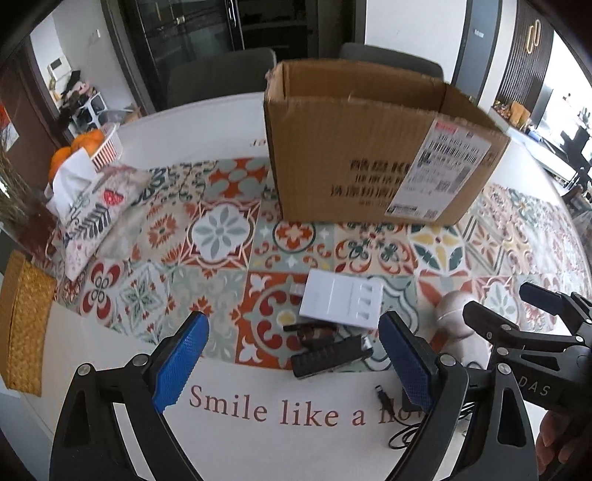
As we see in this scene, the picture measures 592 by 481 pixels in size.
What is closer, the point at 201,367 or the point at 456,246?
the point at 201,367

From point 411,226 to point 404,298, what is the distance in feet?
0.32

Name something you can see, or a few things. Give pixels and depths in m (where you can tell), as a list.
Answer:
- pink egg-shaped case [453, 314]: 0.178 m
- fabric-covered tissue box [93, 207]
- white battery charger [340, 301]: 0.206 m
- open cardboard box [370, 148]: 0.164 m
- woven mat [26, 322]

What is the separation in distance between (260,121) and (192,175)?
0.588 feet

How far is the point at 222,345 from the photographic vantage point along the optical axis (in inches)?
8.14

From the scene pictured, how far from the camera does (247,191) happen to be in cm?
30.2

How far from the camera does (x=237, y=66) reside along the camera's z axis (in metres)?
0.47

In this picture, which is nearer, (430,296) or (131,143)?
(430,296)

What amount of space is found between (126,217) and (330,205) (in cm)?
32.4

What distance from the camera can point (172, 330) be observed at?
8.45 inches

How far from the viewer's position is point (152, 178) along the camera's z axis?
13.46 inches

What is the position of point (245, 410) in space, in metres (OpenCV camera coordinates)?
(-0.046, 0.151, 0.175)

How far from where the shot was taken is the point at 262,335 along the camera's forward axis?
0.21 metres

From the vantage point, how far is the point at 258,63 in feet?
1.50

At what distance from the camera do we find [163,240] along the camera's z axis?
0.27 meters

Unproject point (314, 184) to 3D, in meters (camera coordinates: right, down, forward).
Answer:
(0.020, -0.063, 0.208)

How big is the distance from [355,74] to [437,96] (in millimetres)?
124

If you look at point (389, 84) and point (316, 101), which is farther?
point (389, 84)
